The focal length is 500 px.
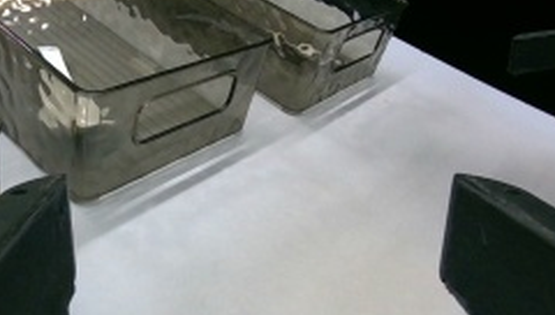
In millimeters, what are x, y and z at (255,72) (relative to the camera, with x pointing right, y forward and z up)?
(-16, 343, 57)

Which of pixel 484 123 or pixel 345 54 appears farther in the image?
pixel 484 123

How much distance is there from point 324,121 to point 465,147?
5.24 inches

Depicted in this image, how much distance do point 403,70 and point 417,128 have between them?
0.371 ft

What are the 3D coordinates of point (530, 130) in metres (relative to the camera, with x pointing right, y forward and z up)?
(0.249, 0.529, 0.026)

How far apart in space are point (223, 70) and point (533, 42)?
204 millimetres

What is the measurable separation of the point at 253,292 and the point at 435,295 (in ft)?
0.377

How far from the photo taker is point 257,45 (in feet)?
1.065

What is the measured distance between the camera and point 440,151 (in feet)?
1.457

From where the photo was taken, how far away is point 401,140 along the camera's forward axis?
0.441m

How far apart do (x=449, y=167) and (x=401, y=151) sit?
0.042 meters

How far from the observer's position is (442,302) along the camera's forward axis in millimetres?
306

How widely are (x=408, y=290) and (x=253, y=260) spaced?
94 mm

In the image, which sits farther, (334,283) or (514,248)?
(334,283)

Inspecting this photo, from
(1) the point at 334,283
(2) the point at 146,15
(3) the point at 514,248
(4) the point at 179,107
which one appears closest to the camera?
(3) the point at 514,248

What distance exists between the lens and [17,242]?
73 mm

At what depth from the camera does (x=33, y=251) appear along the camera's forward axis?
7.8 cm

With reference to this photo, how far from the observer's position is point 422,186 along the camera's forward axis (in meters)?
0.397

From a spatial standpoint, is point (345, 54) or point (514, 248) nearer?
point (514, 248)

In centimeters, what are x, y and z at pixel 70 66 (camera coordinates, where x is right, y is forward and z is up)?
(-16.3, 38.1, 7.2)

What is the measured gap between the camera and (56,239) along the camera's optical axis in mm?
89

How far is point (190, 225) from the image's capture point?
29.1 centimetres

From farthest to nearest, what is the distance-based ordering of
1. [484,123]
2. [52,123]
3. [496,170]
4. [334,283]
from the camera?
[484,123]
[496,170]
[334,283]
[52,123]
